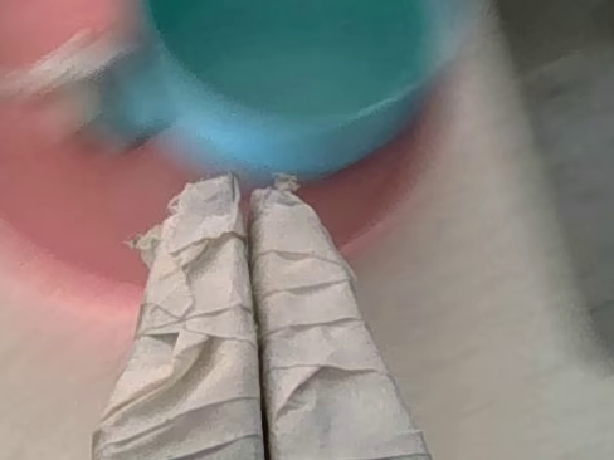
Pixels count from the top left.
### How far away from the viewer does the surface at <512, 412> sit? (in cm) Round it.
Approximately 28 cm.

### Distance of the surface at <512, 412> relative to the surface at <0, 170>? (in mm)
Approximately 197 mm.

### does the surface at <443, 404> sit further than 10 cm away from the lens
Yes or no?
Yes.

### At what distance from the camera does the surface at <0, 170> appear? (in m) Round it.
Approximately 0.29 m.

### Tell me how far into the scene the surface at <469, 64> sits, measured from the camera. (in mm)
Approximately 337 mm.

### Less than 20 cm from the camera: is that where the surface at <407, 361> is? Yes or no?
No.

